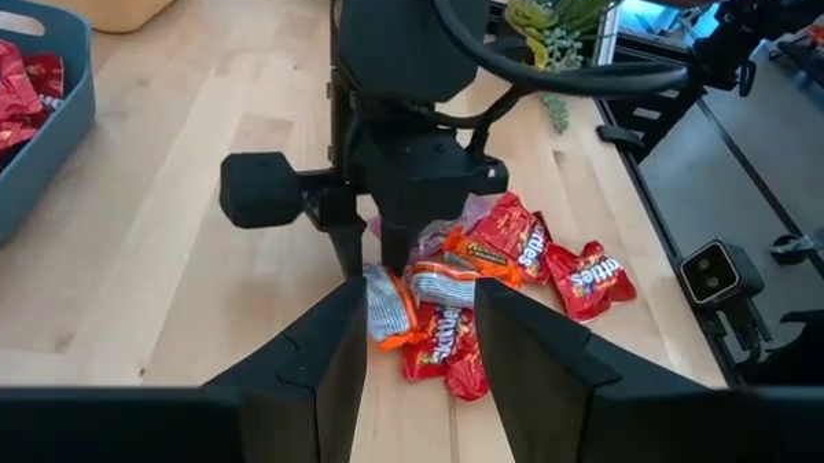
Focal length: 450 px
What's the spacing between the jaw tips and the red candy packet at [591, 276] (inches)? Digits only. 11.8
